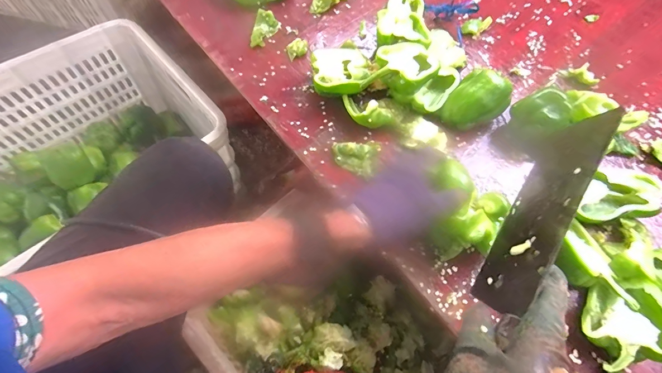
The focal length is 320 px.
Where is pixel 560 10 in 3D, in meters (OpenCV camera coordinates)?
(0.430, -0.330, 0.606)

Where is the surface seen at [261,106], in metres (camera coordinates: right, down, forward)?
(-0.102, -0.117, 0.475)

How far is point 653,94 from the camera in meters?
0.514

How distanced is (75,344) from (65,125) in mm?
665

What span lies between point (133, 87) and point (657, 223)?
37.64 inches

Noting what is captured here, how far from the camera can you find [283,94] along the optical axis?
48.9 centimetres

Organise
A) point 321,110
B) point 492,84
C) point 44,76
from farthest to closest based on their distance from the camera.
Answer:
point 44,76 → point 321,110 → point 492,84

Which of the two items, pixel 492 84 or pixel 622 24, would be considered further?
pixel 622 24

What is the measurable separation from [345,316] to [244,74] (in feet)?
1.324

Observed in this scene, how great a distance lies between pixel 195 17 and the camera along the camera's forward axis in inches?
22.00

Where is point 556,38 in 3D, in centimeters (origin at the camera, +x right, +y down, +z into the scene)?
(39.7, -26.1, 56.8)

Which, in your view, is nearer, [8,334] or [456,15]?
[8,334]

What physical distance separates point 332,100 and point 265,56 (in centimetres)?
14.6

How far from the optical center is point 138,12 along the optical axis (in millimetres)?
961

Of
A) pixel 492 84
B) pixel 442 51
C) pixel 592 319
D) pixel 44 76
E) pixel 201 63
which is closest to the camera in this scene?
pixel 592 319

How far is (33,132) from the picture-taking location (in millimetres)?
651

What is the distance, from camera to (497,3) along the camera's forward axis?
61.2cm

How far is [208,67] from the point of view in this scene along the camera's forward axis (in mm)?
1030

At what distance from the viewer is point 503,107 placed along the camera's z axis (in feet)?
1.459

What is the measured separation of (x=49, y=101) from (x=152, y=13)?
1.596ft

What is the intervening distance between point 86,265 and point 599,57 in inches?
29.75

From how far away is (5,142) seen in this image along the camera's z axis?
2.040 ft

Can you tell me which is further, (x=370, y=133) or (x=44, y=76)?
(x=44, y=76)
